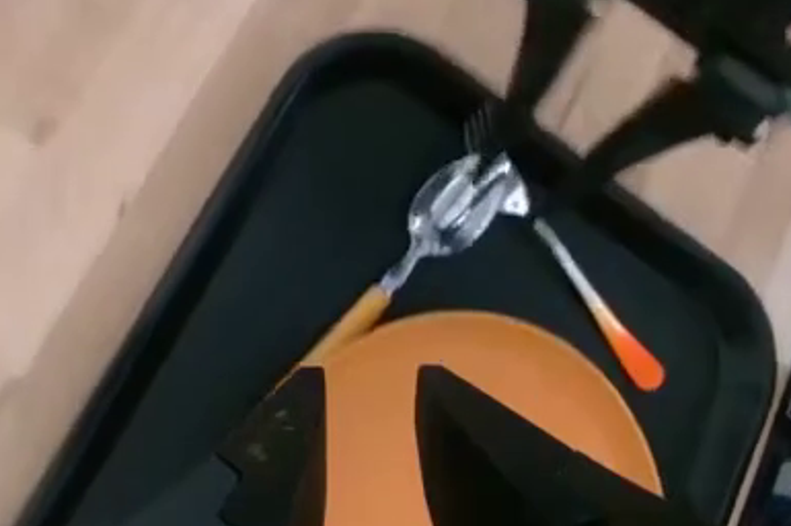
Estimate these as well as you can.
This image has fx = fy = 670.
[request] Side offset from my fingertips to the spoon located at (416, 245), in mm?
[reply] Right by 45 mm
[request] Quick one: depth of the spoon located at (416, 245), in mm?
[reply] Roughly 364 mm
